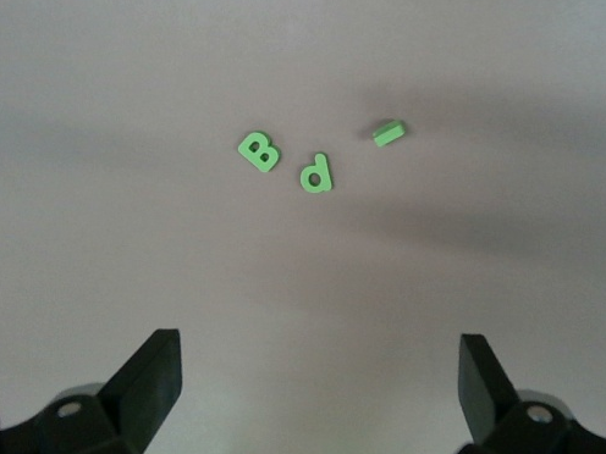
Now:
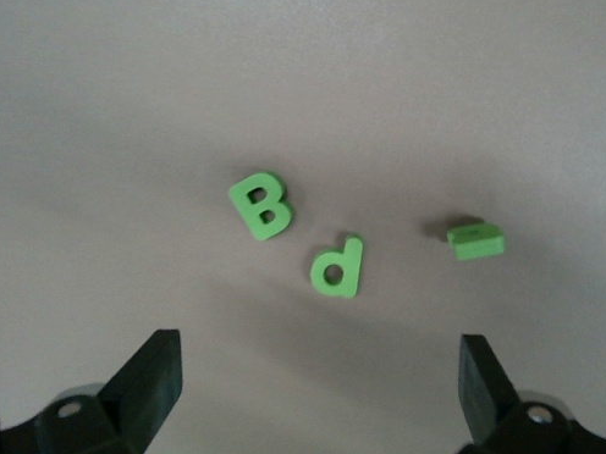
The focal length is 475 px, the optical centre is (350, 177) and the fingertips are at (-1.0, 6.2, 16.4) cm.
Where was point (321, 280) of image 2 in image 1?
[309, 184]
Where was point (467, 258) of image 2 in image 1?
[383, 144]
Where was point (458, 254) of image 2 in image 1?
[377, 143]
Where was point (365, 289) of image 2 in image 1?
[336, 182]
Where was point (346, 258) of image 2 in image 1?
[318, 167]
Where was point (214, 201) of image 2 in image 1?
[228, 158]
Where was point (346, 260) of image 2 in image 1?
[319, 168]
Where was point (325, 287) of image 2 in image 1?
[312, 188]
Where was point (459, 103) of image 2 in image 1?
[354, 54]
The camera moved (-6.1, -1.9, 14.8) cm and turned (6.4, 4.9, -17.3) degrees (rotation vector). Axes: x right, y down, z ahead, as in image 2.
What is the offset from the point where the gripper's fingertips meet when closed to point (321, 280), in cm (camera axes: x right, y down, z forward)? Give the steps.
Same point in image 1: (309, 184)
Lens distortion: small
Corrected for the turn = (309, 184) rotated by (-6.4, -4.9, 17.3) degrees = (260, 218)
Disparity in y = 218 − 280 = -62 px
Pixels from centre = 218 − 177 = 41 px
Depth = (focal length × move down − pixels from centre × move ahead) / disparity = (475 × (-1.9) − 41 × 14.8) / (-62) = (-902.5 − 606.8) / (-62) = -1509.3 / (-62) = 24.3 cm
Right of the camera = (x − centre x) × depth / focal length = (321 − 350) × 24.3 / 475 = -1.5 cm
Down from the camera = (y − centre y) × depth / focal length = (280 − 177) × 24.3 / 475 = 5.3 cm
Offset = (right, down, depth) − fingertips = (-1.5, 5.3, 24.3) − (-1.0, 6.2, 16.4) = (-0.5, -0.9, 7.9) cm
Between the fingers? no
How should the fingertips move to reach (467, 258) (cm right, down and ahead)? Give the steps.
Same point in image 1: (383, 144)
Lens distortion: small
Corrected for the turn = (383, 144) rotated by (-6.4, -4.9, 17.3) degrees = (343, 202)
Disparity in x = 343 − 467 = -124 px
Pixels from centre = 343 − 350 = -7 px
Depth = (focal length × move right − pixels from centre × move ahead) / disparity = (475 × (-6.1) − (-7) × 14.8) / (-124) = (-2897.5 − (-103.6)) / (-124) = -2793.9 / (-124) = 22.5 cm
Right of the camera = (x − centre x) × depth / focal length = (467 − 350) × 22.5 / 475 = 5.5 cm
Down from the camera = (y − centre y) × depth / focal length = (258 − 177) × 22.5 / 475 = 3.8 cm
Offset = (right, down, depth) − fingertips = (5.5, 3.8, 22.5) − (-1.0, 6.2, 16.4) = (6.5, -2.4, 6.1) cm
Between the fingers? no
